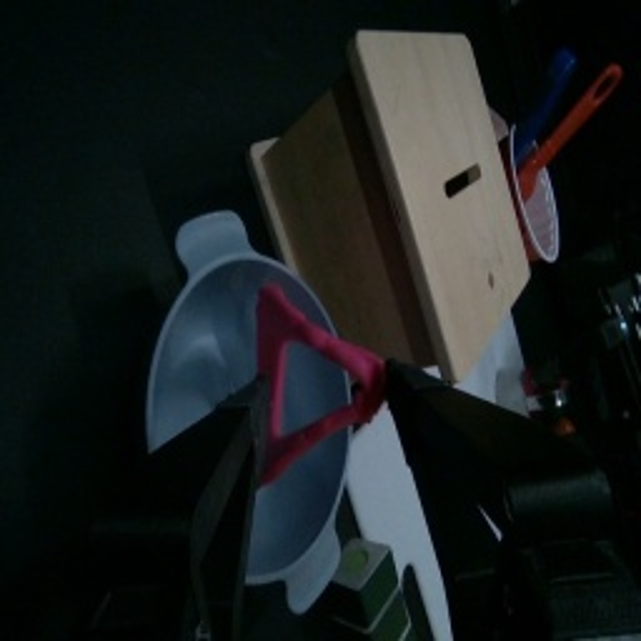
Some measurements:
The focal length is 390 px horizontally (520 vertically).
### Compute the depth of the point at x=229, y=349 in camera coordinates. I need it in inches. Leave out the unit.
9.1

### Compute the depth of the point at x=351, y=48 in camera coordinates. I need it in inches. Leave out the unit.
7.5

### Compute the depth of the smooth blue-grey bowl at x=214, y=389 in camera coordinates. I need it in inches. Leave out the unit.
8.8

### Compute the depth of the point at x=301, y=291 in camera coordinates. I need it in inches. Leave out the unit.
8.7

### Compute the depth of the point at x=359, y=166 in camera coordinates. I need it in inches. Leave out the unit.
8.5

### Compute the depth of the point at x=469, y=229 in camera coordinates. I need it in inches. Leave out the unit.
9.5

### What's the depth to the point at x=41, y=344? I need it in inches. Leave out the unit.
6.9

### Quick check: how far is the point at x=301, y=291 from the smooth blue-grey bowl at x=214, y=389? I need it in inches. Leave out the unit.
2.6

